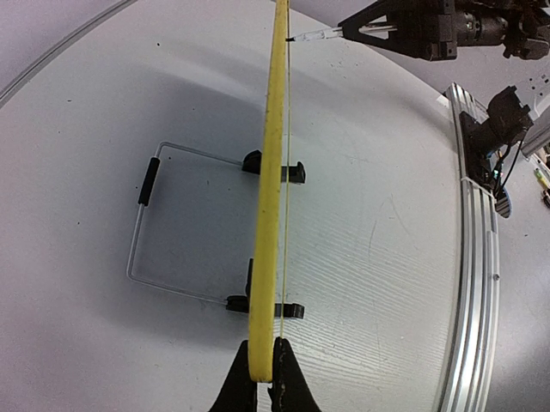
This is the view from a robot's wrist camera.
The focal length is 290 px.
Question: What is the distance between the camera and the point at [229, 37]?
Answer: 0.460 m.

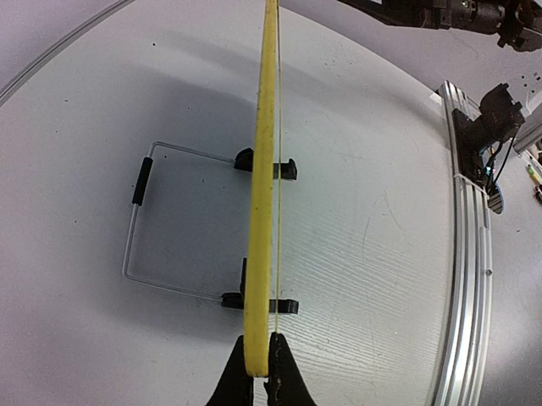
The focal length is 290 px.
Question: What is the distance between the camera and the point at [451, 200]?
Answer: 0.421 m.

